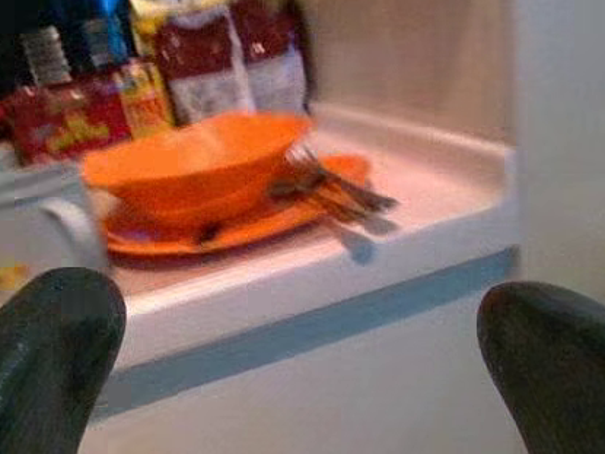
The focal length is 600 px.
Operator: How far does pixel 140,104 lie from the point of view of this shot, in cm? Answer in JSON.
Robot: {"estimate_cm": 63.2}
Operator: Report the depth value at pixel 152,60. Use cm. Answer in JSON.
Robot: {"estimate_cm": 64.3}
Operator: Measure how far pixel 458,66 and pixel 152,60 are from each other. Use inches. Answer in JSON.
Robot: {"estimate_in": 14.2}
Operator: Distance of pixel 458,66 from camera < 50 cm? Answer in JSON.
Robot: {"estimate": true}
